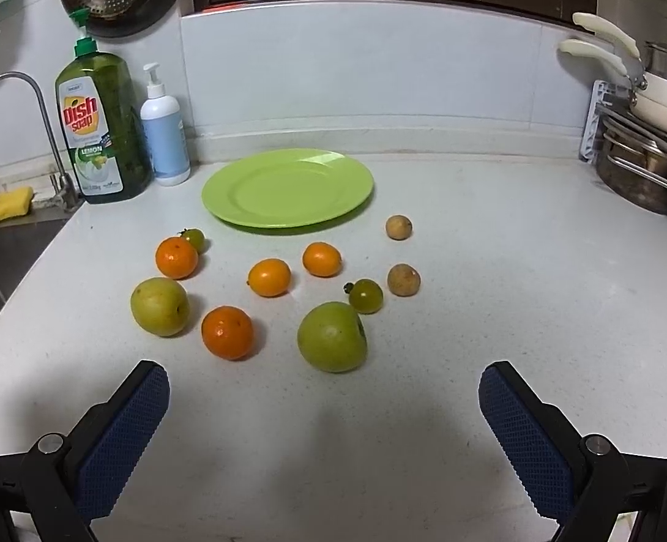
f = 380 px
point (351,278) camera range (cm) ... 35.8
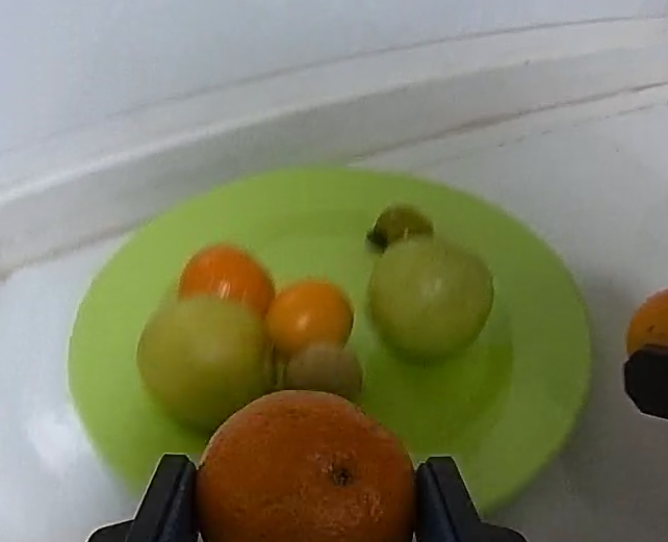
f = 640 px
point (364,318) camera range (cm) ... 28.2
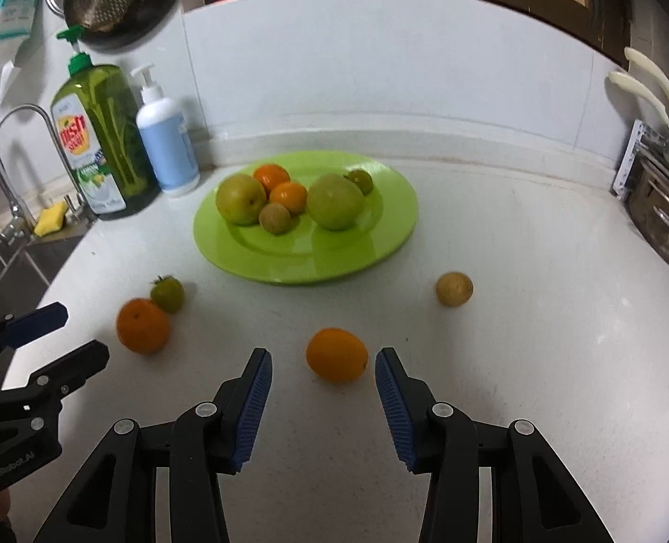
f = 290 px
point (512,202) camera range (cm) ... 30.2
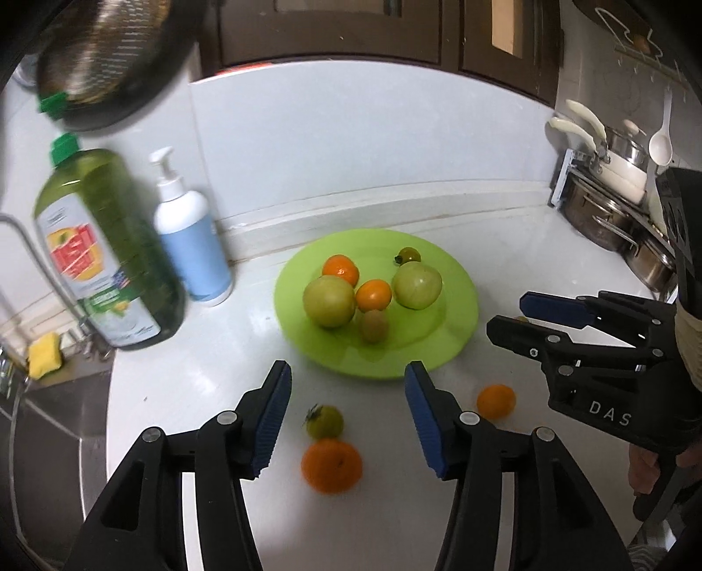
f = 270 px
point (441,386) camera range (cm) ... 22.5
